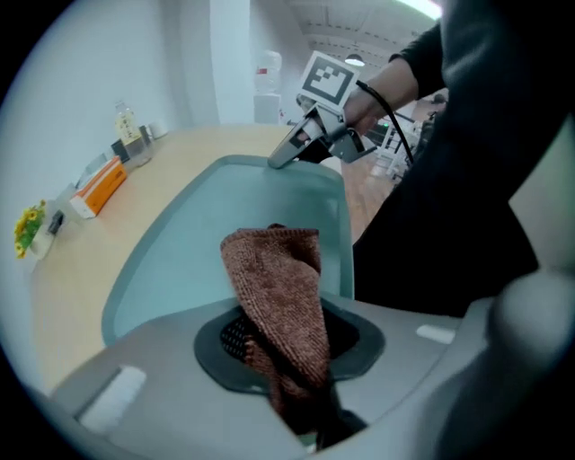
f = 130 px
The tray at (179, 269) vs the brown cloth at (278, 296): is the first one farther from the camera?
A) No B) Yes
B)

What's the depth to the surface at (239, 284)?
A) 15.5 cm B) 7.9 cm
B)

With the surface at (253, 294) as zero, what's the depth of the surface at (221, 146)?
A) 39.1 cm B) 101.0 cm C) 24.3 cm D) 62.8 cm
C)

Is the surface at (358, 124) set back farther from the camera than the surface at (390, 179)?
A) No B) Yes
A)

what's the real distance the brown cloth at (278, 296) to the surface at (221, 146)
A) 23.2 cm B) 39.9 cm
B)

